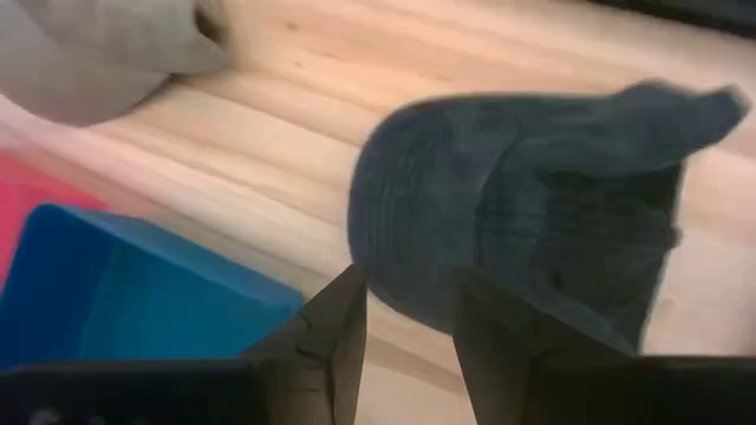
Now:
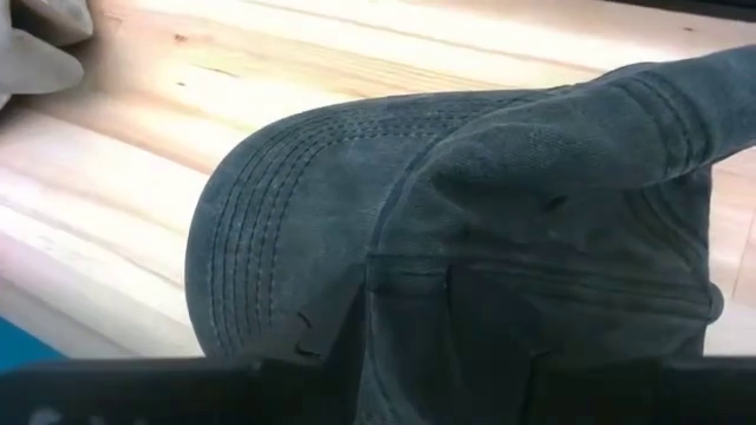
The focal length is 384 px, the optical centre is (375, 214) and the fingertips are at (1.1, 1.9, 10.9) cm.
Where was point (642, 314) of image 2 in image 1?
[630, 243]
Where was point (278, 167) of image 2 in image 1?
[410, 149]
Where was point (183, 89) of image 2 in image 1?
[300, 68]
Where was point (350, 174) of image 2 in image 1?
[462, 158]
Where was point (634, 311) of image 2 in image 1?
[626, 241]
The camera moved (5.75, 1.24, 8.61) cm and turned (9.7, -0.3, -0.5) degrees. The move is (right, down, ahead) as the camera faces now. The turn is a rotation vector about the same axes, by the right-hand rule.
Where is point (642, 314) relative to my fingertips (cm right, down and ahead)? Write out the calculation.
Match in image 1: (630, 243)
Lens distortion: small, but there's too little parallax to triangulate reliably
Depth by eye ≈ 12.5 cm
Right of the camera = (x - centre x) · depth / focal length = (642 - 375) · 12.5 / 384 = 8.7 cm
Down from the camera = (y - centre y) · depth / focal length = (314 - 214) · 12.5 / 384 = 3.3 cm
From the fingertips = (right, down, depth) - fingertips = (8.7, 3.3, 12.5) - (1.1, 1.9, 10.9) = (7.6, 1.4, 1.6) cm
Between the fingers? no
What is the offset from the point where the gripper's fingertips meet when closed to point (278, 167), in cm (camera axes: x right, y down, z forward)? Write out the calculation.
Match in image 1: (410, 149)
Lens distortion: small
With the camera's turn undone = (410, 149) rotated by (-9.7, 0.3, 0.5) degrees = (412, 215)
Shift in x = 412 - 278 = 134 px
Pixels from centre = 412 - 375 = 37 px
Depth = (focal length · move right - pixels from centre · move ahead) / shift = (384 · 5.75 - 37 · 8.61) / 134 = (2208 - 318.57) / 134 = 1889.43 / 134 = 14.1 cm
Right of the camera = (x - centre x) · depth / focal length = (278 - 375) · 14.1 / 384 = -3.6 cm
Down from the camera = (y - centre y) · depth / focal length = (167 - 214) · 14.1 / 384 = -1.7 cm
From the fingertips = (right, down, depth) - fingertips = (-3.6, -1.7, 14.1) - (1.1, 1.9, 10.9) = (-4.7, -3.6, 3.2) cm
Between the fingers? no
